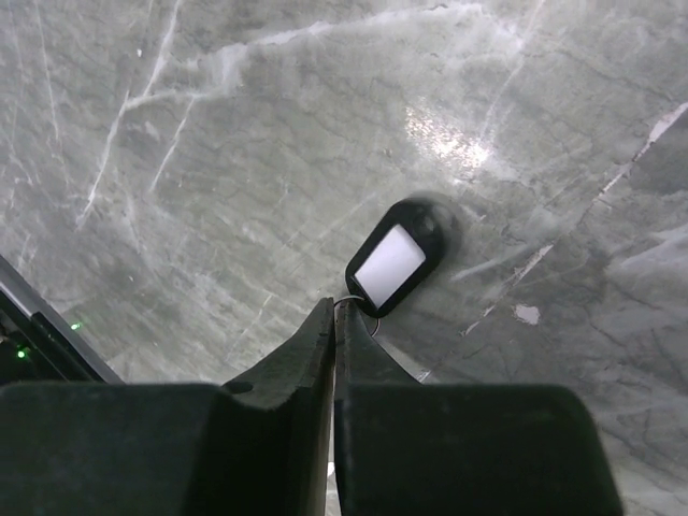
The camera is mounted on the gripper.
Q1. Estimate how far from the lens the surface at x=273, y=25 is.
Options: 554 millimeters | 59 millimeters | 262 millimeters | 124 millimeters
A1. 124 millimeters

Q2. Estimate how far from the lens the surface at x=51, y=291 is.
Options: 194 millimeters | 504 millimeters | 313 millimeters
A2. 313 millimeters

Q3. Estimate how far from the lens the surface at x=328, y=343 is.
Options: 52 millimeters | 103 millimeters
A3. 103 millimeters

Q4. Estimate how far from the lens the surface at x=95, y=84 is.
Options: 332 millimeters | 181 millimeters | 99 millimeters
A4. 181 millimeters

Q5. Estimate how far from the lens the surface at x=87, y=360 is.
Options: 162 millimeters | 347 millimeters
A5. 347 millimeters

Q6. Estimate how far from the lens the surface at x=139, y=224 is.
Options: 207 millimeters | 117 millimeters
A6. 207 millimeters

